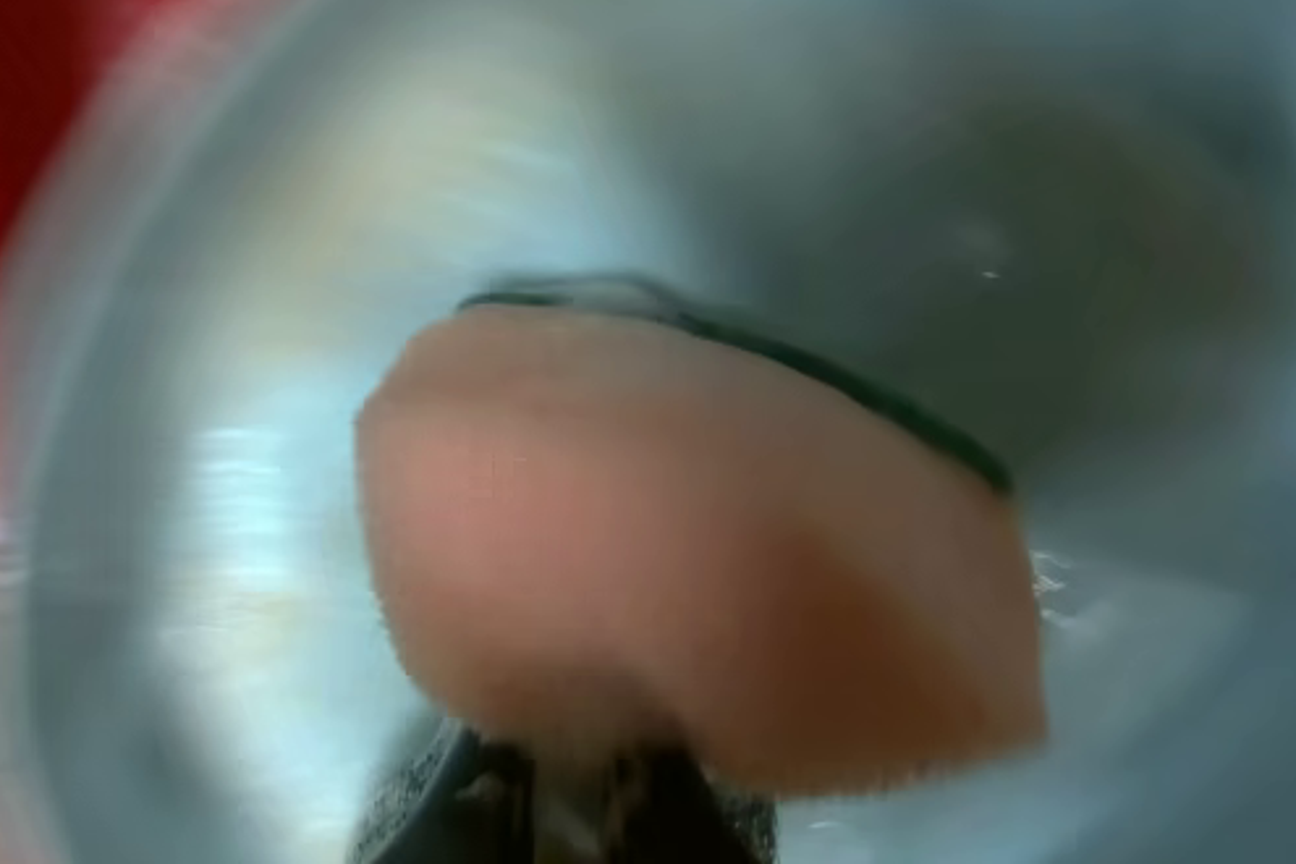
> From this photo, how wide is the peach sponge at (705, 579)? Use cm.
I'd say 3.7 centimetres.
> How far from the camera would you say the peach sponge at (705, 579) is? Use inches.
Approximately 3.1 inches.
